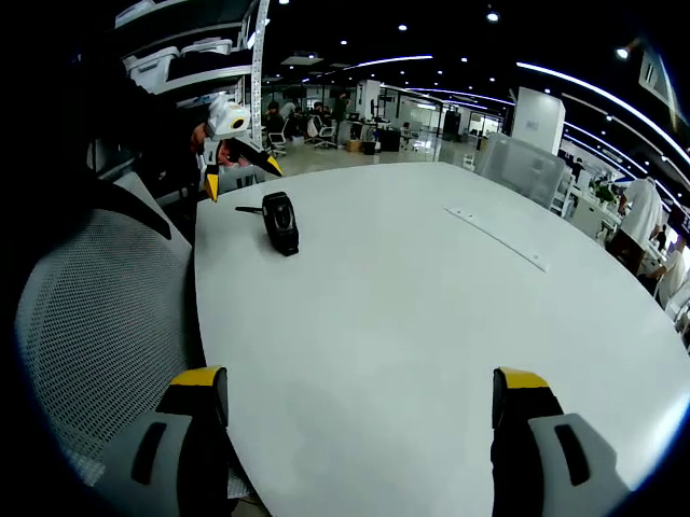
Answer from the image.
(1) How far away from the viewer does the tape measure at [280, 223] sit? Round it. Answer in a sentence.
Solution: In camera coordinates, the tape measure at [280, 223] has a depth of 0.35 metres.
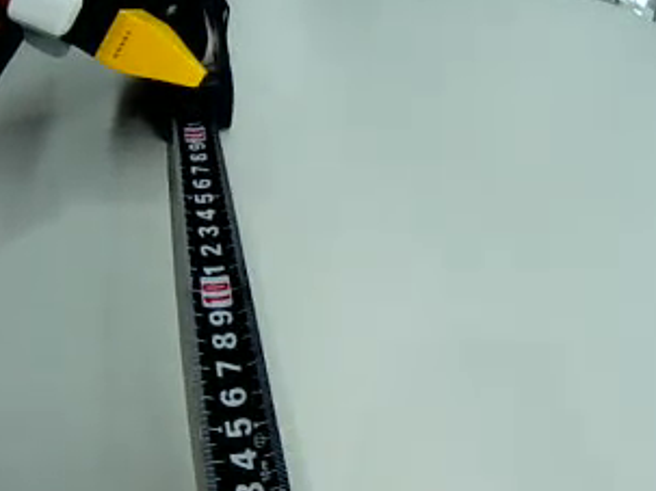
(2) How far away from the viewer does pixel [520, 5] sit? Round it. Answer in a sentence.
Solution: In camera coordinates, pixel [520, 5] has a depth of 0.48 metres.
